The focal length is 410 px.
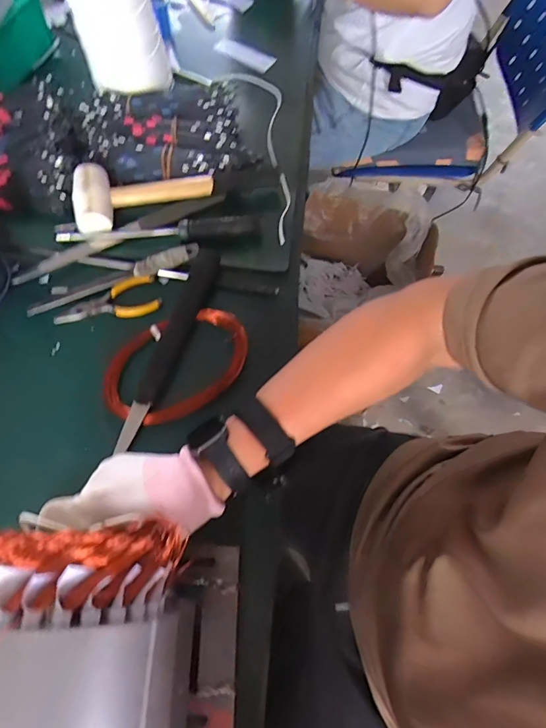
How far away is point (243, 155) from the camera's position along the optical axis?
21.73 inches

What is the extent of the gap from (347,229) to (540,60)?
0.69 meters

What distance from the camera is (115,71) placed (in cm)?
60.4

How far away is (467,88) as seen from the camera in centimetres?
100.3

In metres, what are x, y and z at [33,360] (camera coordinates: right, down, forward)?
(-0.276, -0.004, 0.468)

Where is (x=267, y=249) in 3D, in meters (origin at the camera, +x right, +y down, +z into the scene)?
(-0.007, -0.145, 0.515)

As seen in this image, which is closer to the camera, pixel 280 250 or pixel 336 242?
pixel 280 250

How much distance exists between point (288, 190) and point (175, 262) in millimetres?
184

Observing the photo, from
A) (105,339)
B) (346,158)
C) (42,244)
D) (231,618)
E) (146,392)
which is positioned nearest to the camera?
(231,618)

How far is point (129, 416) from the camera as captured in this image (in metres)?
0.42

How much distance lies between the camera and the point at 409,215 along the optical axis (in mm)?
948

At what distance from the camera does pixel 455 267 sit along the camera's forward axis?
60.94 inches

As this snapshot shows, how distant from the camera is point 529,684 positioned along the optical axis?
0.789 feet

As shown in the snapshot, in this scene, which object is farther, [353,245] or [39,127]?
[353,245]

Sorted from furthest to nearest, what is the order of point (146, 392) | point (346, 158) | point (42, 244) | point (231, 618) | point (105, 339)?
point (346, 158)
point (42, 244)
point (105, 339)
point (146, 392)
point (231, 618)

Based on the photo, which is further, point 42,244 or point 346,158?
point 346,158

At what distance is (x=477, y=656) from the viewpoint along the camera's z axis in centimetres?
27.9

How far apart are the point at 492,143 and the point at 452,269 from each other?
0.87 metres

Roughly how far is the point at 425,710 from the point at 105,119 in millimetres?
753

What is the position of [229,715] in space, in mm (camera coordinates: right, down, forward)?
(-33, 271, 312)

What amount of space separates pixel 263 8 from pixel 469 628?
3.371ft

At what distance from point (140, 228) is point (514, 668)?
55.4 cm

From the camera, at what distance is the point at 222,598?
0.34 metres
